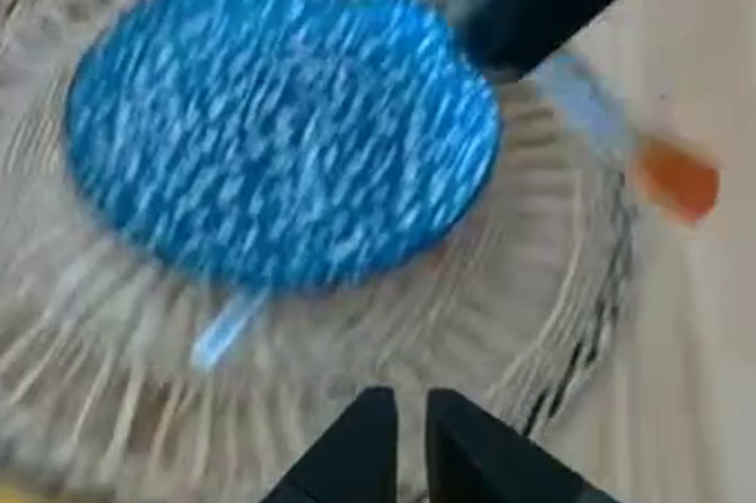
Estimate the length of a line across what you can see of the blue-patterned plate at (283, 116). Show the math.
Actual span ~ 20.8 cm
Edges: (73, 83), (485, 179)
Span in the image = sqrt((485 - 73)**2 + (179 - 83)**2) = 423 px
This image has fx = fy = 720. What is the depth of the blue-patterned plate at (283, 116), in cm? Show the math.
Distance = focal length * actual span / span in the image = 720 * 20.8 / 423 = 35.4 cm
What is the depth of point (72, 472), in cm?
28.2
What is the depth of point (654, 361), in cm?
32.3
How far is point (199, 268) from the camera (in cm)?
31.2
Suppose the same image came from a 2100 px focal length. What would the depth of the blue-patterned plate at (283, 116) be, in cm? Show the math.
Distance = focal length * actual span / span in the image = 2100 * 20.8 / 423 = 103.3 cm
